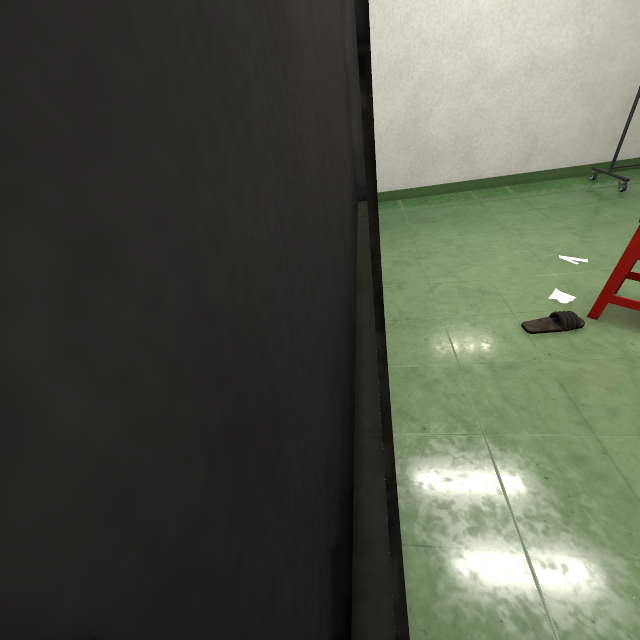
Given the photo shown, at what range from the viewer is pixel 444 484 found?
0.94 metres

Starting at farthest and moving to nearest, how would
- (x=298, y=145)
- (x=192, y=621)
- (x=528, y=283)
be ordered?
(x=528, y=283)
(x=298, y=145)
(x=192, y=621)

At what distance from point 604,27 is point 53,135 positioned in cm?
382.7

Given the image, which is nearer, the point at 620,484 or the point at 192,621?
the point at 192,621

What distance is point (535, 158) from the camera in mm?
2875

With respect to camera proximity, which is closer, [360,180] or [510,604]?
[510,604]

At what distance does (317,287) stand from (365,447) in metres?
0.74

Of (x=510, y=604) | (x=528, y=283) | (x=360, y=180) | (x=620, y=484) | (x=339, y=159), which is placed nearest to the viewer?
(x=510, y=604)

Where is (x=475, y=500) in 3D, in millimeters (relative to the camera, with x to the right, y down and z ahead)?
(453, 526, 890)

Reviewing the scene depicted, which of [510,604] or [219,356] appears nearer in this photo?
[219,356]

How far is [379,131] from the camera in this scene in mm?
2872

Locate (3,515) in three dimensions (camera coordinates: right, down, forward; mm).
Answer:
(-83, 52, 81)

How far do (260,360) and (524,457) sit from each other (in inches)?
41.91

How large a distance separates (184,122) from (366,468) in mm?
1061

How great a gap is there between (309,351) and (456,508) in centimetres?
76.9

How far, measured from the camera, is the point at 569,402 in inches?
42.86

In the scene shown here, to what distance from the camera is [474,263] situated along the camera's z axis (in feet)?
6.39

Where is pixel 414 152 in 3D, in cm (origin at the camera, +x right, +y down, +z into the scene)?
(91.1, -161.4, 294.6)

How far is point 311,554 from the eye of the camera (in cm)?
39.5

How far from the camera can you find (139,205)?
136mm

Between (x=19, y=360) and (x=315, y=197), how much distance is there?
0.58 meters

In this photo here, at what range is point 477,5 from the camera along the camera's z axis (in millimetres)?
2320

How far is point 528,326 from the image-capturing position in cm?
139.8
